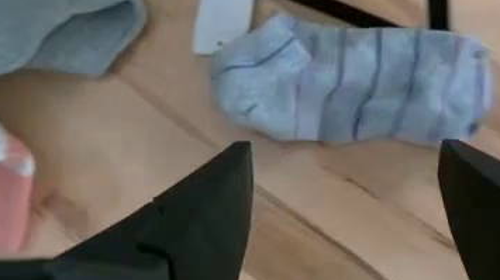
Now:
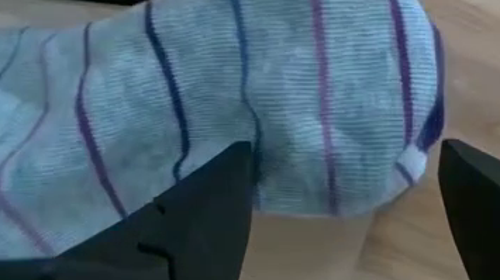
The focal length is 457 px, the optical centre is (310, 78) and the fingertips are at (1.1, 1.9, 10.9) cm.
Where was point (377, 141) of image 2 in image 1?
[461, 114]
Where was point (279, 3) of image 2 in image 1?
[438, 48]
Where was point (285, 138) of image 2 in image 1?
[425, 102]
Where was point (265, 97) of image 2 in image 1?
[421, 84]
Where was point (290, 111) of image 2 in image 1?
[431, 92]
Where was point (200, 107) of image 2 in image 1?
[387, 80]
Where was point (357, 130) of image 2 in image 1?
[454, 108]
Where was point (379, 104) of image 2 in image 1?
[466, 100]
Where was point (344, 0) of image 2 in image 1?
[466, 56]
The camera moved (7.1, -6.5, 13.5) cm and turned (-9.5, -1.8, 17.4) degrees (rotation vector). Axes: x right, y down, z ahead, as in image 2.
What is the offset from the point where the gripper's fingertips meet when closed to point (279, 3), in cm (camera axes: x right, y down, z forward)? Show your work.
Same point in image 1: (438, 48)
Lens distortion: small
Corrected for the turn = (438, 48) rotated by (9.5, 1.8, -17.4) degrees = (431, -70)
Disparity in x = 431 - 279 = 152 px
Pixels from centre = 431 - 310 = 121 px
Depth = (focal length * move right - pixels from centre * move ahead) / disparity = (457 * 7.1 - 121 * 13.5) / 152 = (3244.7 - 1633.5) / 152 = 1611.2 / 152 = 10.6 cm
Right of the camera = (x - centre x) * depth / focal length = (279 - 310) * 10.6 / 457 = -0.7 cm
Down from the camera = (y - centre y) * depth / focal length = (3 - 78) * 10.6 / 457 = -1.7 cm
From the fingertips = (right, down, depth) - fingertips = (-0.7, -1.7, 10.6) - (1.1, 1.9, 10.9) = (-1.8, -3.6, -0.3) cm
Would the fingertips close on that exact spot? no
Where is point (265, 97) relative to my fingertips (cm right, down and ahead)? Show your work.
Same point in image 1: (421, 84)
Lens distortion: small
Corrected for the turn = (421, 84) rotated by (9.5, 1.8, -17.4) degrees = (423, -28)
Disparity in x = 423 - 265 = 158 px
Pixels from centre = 423 - 310 = 113 px
Depth = (focal length * move right - pixels from centre * move ahead) / disparity = (457 * 7.1 - 113 * 13.5) / 158 = (3244.7 - 1525.5) / 158 = 1719.2 / 158 = 10.9 cm
Right of the camera = (x - centre x) * depth / focal length = (265 - 310) * 10.9 / 457 = -1.1 cm
Down from the camera = (y - centre y) * depth / focal length = (97 - 78) * 10.9 / 457 = 0.5 cm
From the fingertips = (right, down, depth) - fingertips = (-1.1, 0.5, 10.9) - (1.1, 1.9, 10.9) = (-2.2, -1.4, 0.0) cm
Would the fingertips close on that exact spot? maybe
